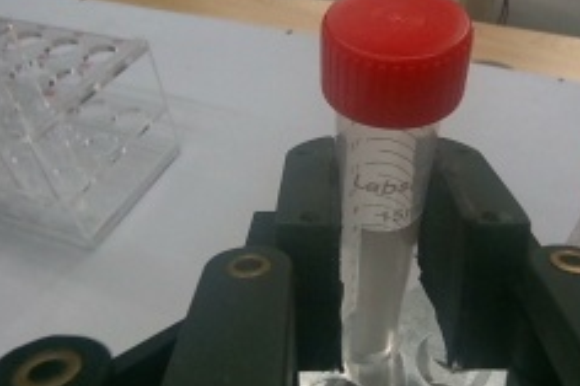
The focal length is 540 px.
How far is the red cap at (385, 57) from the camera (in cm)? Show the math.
True size ≈ 1.9 cm
Edge pixels: (323, 57), (468, 57)
Apparent size = 468 - 323 = 145 px
Distance from the camera = focal length · true size / apparent size = 540 · 1.9 / 145 = 7.1 cm
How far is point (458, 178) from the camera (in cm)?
8.7
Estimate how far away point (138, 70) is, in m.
0.379
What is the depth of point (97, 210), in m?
0.271
